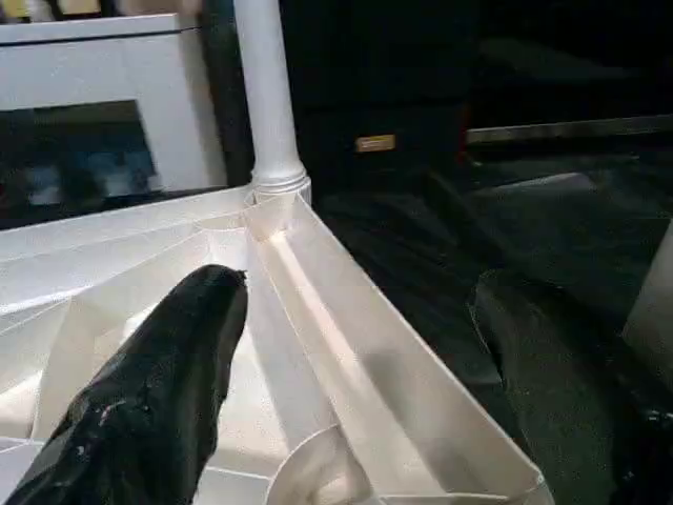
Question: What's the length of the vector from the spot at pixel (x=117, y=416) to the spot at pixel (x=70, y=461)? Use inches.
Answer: ~0.3 inches.

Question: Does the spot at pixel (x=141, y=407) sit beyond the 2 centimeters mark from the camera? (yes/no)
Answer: Yes.

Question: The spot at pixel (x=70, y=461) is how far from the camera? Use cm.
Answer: ~5.0 centimeters.

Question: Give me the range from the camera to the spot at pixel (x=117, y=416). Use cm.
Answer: ~5.5 centimeters.

